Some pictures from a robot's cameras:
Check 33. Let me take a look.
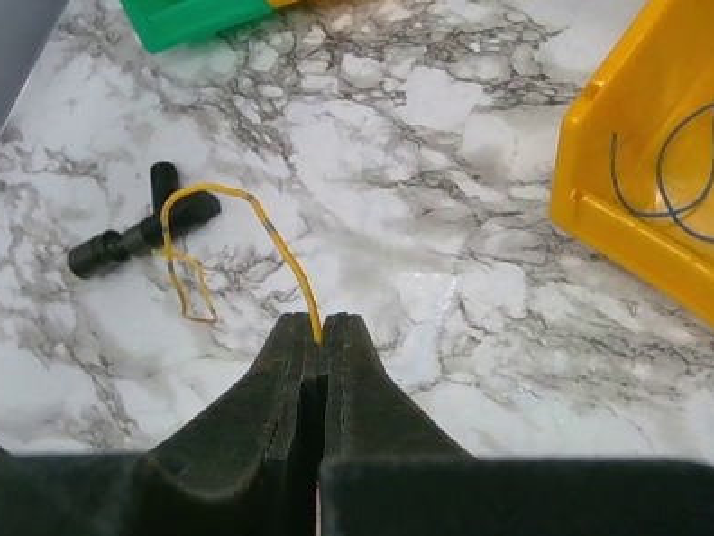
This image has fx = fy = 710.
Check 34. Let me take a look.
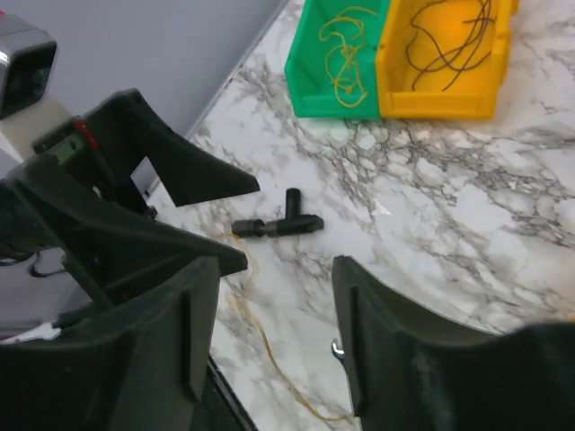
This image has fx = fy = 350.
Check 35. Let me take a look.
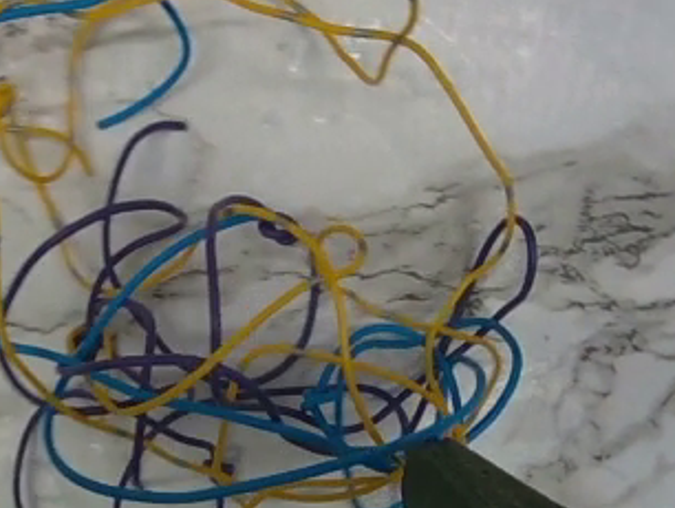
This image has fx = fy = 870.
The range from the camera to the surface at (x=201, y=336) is 19.8 centimeters.
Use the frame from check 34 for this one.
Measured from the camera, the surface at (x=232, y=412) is 44.7 centimeters away.
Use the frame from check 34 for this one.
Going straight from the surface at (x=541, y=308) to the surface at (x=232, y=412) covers 36.9 centimeters.
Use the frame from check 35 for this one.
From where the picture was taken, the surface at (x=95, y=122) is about 19.0 centimeters away.
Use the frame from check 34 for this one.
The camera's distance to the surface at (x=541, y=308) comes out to 31.6 centimeters.
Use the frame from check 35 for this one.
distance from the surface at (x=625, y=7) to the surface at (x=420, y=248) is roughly 6.7 centimeters
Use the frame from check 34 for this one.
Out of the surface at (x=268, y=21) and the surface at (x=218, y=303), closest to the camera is the surface at (x=218, y=303).
